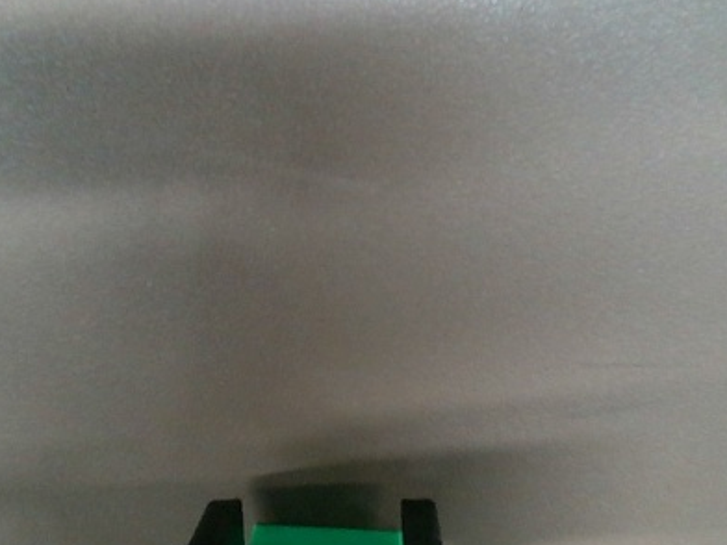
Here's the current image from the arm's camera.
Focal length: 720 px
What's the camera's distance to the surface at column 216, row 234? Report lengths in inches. The surface at column 216, row 234 is at a depth of 5.5 in.
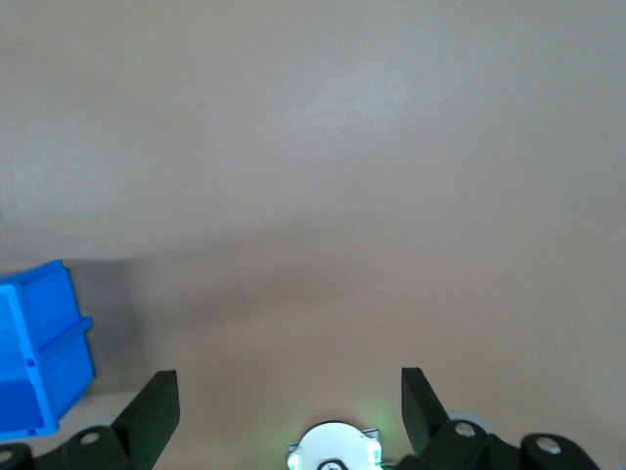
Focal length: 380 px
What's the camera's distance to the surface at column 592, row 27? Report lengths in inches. The surface at column 592, row 27 is at a depth of 23.8 in.
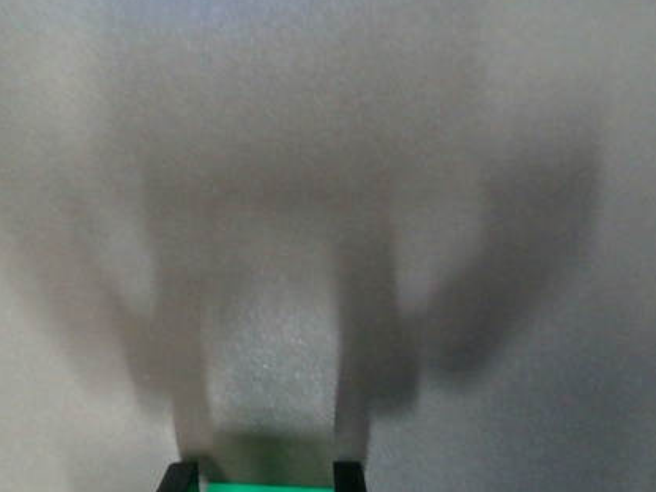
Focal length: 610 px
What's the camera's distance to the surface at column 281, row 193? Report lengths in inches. The surface at column 281, row 193 is at a depth of 5.5 in.
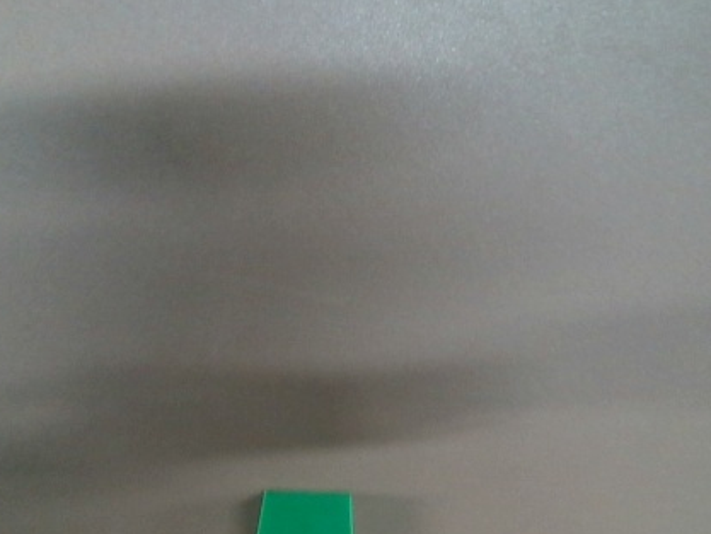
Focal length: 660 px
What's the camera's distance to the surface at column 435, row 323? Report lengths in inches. The surface at column 435, row 323 is at a depth of 9.2 in.
